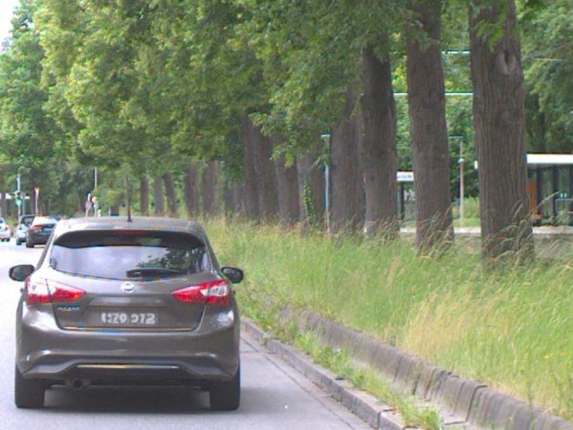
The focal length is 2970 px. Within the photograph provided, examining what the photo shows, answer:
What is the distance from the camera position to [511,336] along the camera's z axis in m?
24.2

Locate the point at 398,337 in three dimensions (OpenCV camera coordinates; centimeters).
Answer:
(106, 114, 2803)

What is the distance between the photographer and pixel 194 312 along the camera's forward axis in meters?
22.3

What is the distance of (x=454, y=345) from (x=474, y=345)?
314mm

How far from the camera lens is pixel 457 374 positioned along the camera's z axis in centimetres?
2241

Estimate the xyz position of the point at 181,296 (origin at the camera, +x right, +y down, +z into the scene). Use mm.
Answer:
(-783, 605, 22209)

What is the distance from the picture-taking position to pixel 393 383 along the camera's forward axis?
77.7 ft

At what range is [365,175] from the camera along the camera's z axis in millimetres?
56992

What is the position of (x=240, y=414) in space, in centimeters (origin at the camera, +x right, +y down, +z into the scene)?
(-36, 152, 2284)

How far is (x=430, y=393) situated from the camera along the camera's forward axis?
21394 millimetres

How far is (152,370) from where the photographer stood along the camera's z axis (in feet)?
72.5

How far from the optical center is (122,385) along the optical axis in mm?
22931

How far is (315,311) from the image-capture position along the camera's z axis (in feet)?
124
